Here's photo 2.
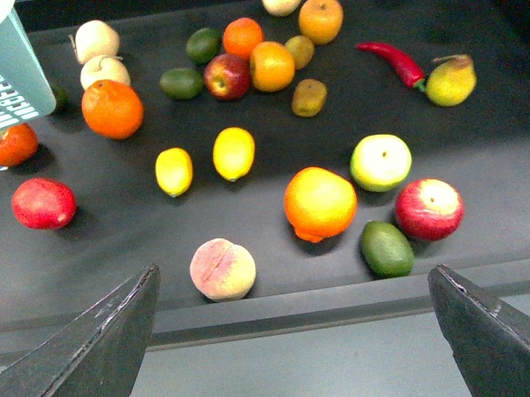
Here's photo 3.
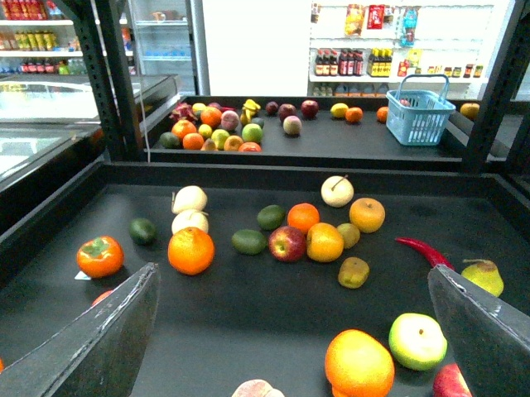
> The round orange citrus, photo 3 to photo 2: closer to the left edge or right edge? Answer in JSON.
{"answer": "right edge"}
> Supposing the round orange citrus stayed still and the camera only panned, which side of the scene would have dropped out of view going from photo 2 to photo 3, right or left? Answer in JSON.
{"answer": "left"}
